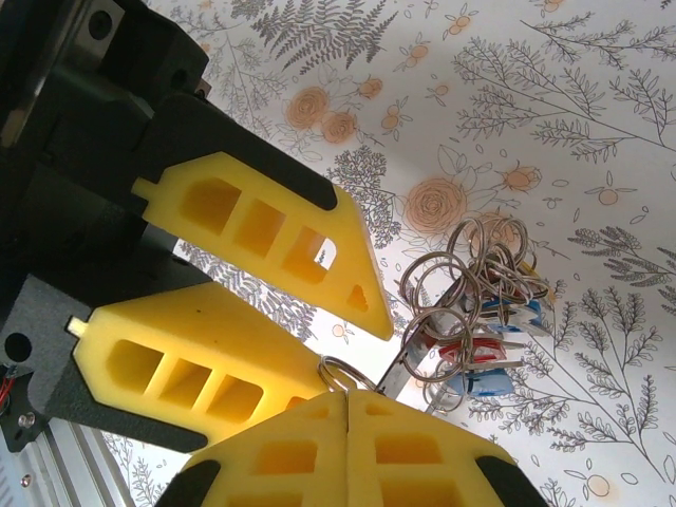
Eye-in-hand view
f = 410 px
How far does the spot at pixel (477, 359) lie from the point of view of this shot?
[A] 13 inches [B] 3 inches [C] 6 inches [D] 1 inch
C

I want the one farther from the camera, the spot at pixel (25, 193) or the spot at pixel (566, 20).
[A] the spot at pixel (25, 193) [B] the spot at pixel (566, 20)
B

Report the point-to-point distance between the spot at pixel (477, 359) and the spot at pixel (566, 20).
[A] 5 inches [B] 10 inches [C] 31 inches [D] 18 inches
B

Between the spot at pixel (190, 248) and the spot at pixel (659, 372), which is at greater depth?
[A] the spot at pixel (659, 372) [B] the spot at pixel (190, 248)
B

